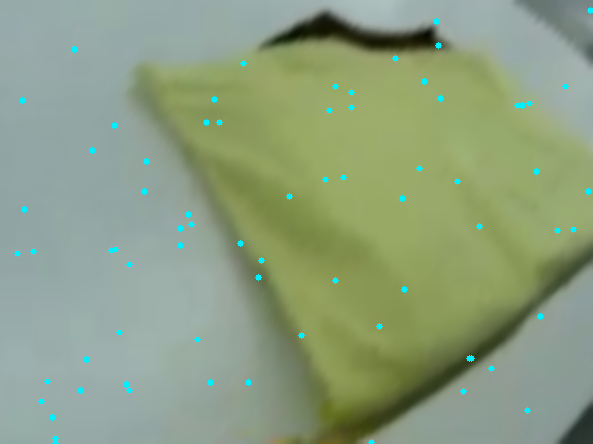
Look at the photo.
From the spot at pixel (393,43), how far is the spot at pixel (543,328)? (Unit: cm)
23.8
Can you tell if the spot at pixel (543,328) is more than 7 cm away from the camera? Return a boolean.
True
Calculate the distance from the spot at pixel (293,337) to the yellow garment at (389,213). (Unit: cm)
7.7
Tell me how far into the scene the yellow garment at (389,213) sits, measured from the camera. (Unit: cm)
18.8
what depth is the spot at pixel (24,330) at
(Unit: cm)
11.7
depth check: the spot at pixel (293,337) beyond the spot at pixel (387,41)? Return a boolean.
False
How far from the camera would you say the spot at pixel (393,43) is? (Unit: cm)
30.6
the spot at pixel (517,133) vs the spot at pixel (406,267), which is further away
spot at pixel (517,133)
